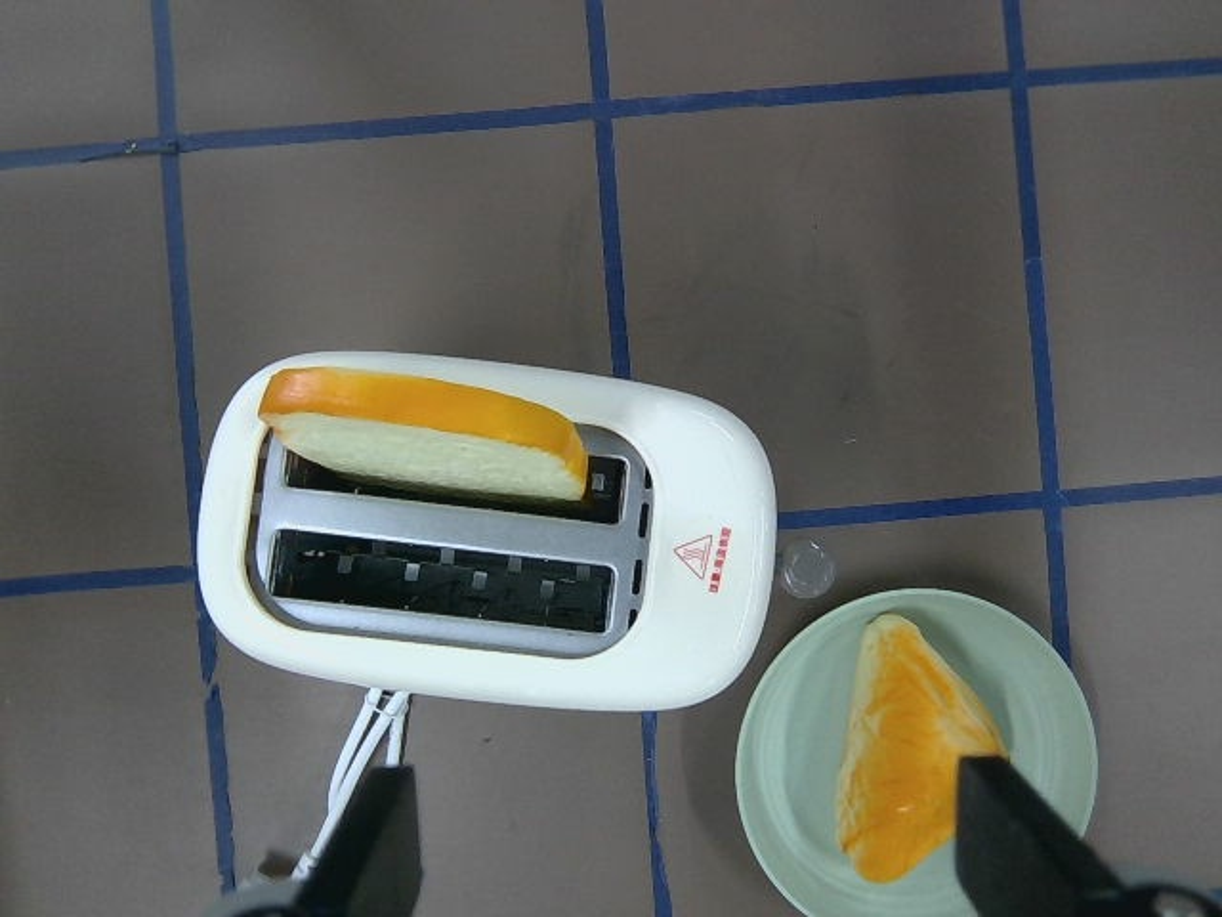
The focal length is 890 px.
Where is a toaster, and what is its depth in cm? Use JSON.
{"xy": [621, 597], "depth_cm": 34.0}
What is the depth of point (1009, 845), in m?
0.126
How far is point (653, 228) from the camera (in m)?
0.500
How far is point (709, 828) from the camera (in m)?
0.505
